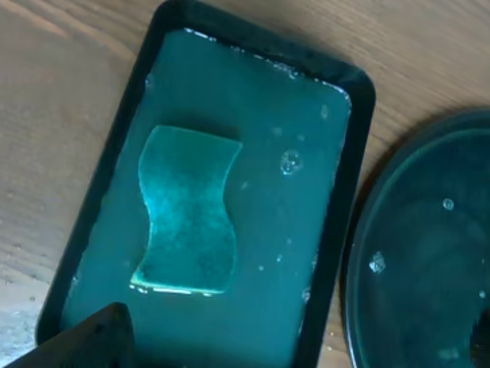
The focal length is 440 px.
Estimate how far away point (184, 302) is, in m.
0.325
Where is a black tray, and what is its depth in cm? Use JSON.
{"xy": [183, 14], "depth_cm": 34.3}
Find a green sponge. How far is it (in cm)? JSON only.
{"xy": [188, 156], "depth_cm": 31.8}
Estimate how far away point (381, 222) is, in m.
0.390
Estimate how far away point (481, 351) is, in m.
0.093
